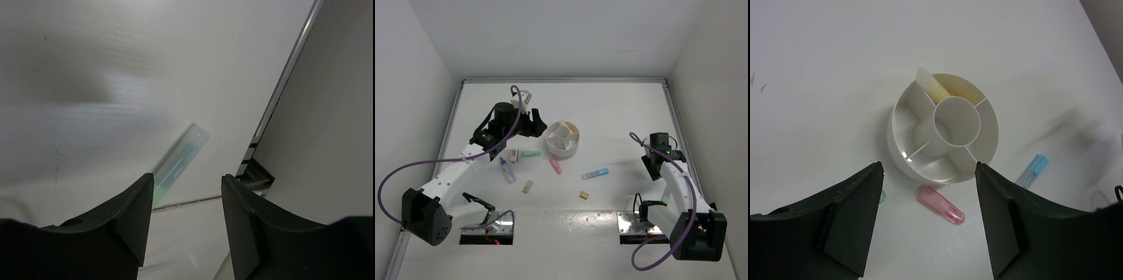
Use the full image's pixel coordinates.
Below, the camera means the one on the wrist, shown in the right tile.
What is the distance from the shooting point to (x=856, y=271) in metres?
0.104

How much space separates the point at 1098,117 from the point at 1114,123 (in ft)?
0.172

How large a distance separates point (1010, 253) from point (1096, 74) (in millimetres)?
633

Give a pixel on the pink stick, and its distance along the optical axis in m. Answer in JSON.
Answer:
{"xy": [941, 205], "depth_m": 0.356}

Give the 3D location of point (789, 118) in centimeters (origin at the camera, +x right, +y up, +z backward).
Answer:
(-21.1, 3.0, -31.9)

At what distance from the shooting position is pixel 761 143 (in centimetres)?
30.2

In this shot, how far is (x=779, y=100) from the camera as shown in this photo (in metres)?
0.319

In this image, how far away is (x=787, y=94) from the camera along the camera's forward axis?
1.063 feet

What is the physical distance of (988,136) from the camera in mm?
327

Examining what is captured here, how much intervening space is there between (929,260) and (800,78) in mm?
332

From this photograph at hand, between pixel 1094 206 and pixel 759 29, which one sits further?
pixel 1094 206

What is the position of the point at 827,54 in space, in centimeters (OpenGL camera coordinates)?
(-17.3, 13.4, -35.3)

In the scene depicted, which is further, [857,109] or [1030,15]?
[1030,15]

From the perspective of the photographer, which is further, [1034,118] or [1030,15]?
[1030,15]

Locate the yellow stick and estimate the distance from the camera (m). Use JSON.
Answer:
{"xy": [933, 87], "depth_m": 0.294}

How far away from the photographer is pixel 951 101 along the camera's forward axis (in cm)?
28.2

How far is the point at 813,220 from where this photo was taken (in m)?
0.069

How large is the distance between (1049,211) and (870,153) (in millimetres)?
308

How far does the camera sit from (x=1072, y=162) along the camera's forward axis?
0.475 m
